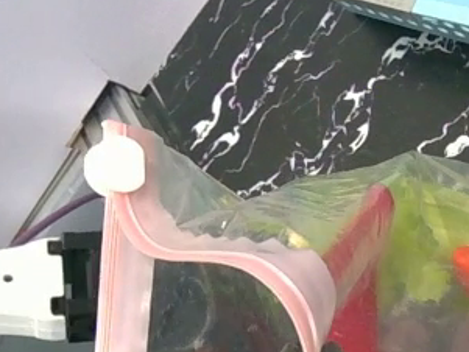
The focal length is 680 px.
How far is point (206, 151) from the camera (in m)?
0.66
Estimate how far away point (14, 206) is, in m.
0.83
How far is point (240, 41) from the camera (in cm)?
65.8
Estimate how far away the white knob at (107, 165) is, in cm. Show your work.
Real size ≈ 1.8 cm
Edges: (84, 165), (145, 165)
Size in pixels = 145 - 84 = 61 px
Distance from the camera = focal length · real size / size in pixels = 680 · 1.8 / 61 = 20.1 cm
